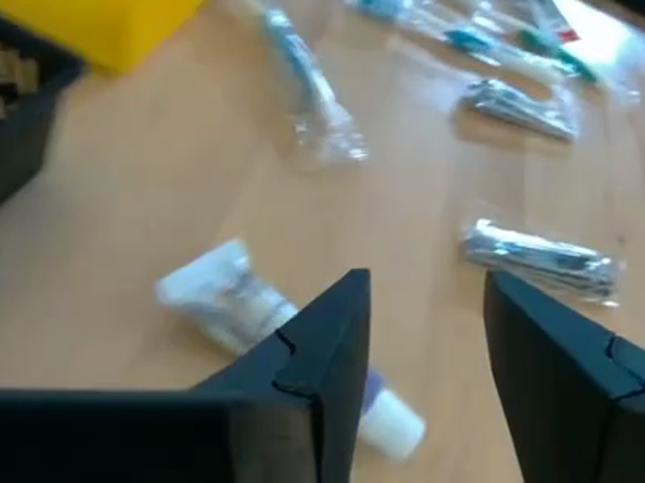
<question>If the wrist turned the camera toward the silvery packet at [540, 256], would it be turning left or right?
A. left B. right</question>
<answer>B</answer>
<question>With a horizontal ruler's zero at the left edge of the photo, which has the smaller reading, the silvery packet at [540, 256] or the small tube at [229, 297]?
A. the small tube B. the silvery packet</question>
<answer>A</answer>
